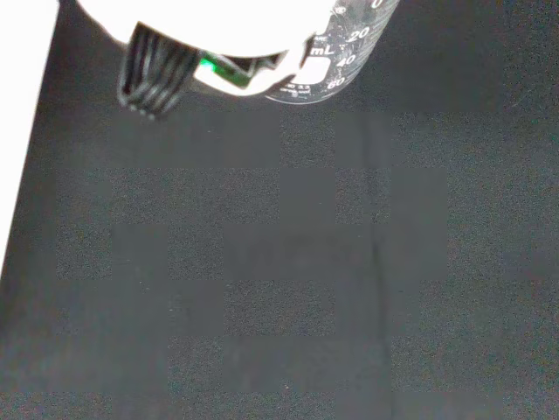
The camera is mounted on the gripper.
Q: Distance from camera: which is greater, the point at (396, 32) or the point at (190, 306)?
A: My answer is the point at (396, 32).
Q: If I'm looking through this camera, how far away is the point at (419, 325)? A rough figure will do.
A: Depth: 332 millimeters.
Q: is the point at (71, 274) further away than 480 millimeters from cam
(yes/no)
A: no
